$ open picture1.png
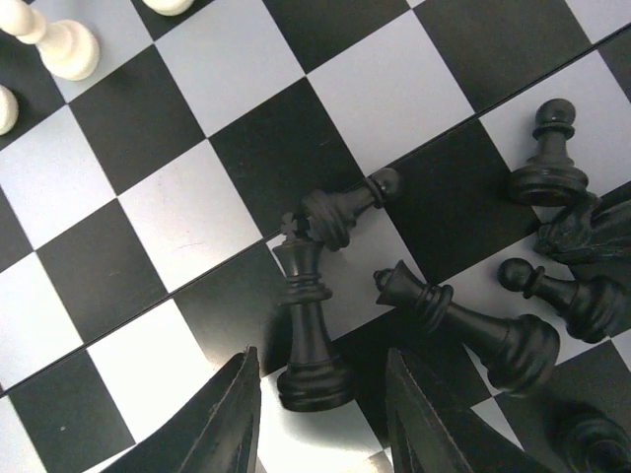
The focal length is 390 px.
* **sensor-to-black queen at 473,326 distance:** 8.6 centimeters
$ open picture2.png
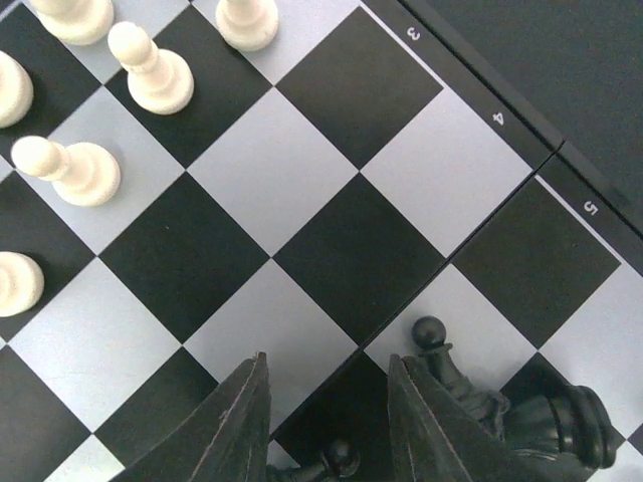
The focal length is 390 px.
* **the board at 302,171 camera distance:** 10.1 centimeters
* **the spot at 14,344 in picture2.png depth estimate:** 9.8 centimeters
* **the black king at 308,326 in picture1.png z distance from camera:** 9.1 centimeters
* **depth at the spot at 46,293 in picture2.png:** 9.9 centimeters
